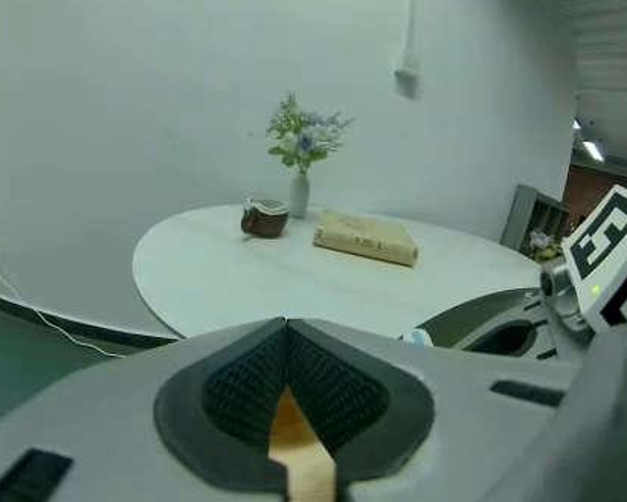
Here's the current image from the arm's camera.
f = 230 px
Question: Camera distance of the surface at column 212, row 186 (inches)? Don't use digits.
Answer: Twenty-seven inches

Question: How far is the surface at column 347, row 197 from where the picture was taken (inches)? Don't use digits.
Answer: Thirty-three inches

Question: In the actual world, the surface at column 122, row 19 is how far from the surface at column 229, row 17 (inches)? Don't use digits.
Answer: Fourteen inches

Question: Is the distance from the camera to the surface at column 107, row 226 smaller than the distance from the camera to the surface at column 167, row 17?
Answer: No

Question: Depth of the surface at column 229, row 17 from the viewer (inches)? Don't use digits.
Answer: Eighteen inches

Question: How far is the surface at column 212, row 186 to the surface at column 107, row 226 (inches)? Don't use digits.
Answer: Seventeen inches

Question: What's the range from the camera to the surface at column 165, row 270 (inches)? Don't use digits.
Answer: Twelve inches

